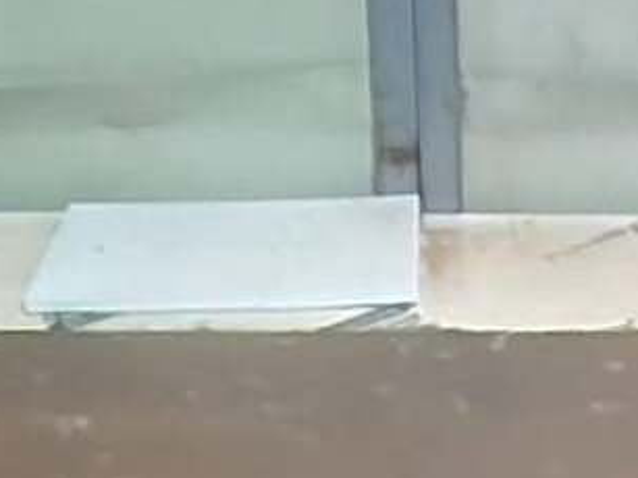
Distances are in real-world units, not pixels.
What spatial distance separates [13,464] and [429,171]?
1.406ft

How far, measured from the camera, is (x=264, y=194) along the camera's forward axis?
1.18 meters

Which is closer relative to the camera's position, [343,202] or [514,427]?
[514,427]

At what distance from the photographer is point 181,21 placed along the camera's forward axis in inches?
44.98

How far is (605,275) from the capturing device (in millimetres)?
1079

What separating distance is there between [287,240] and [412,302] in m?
0.13

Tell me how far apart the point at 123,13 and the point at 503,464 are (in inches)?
19.78

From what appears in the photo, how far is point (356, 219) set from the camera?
1.15 metres

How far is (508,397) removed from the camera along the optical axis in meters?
0.93

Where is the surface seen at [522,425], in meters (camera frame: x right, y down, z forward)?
(0.129, 0.118, 0.907)

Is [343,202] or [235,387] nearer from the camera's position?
[235,387]

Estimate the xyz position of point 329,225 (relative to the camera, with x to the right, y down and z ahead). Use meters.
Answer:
(0.008, -0.011, 1.145)

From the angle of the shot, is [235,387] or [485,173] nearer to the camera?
[235,387]

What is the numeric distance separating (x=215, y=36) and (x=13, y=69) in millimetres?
182

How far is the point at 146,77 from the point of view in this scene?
1.15 metres

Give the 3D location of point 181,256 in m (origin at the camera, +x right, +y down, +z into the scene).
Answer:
(-0.105, 0.013, 1.116)

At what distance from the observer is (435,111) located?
1.14 metres

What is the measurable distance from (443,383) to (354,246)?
208 mm

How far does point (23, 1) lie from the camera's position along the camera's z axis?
1.18 m

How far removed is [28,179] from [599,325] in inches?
18.79

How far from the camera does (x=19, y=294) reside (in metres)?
1.08
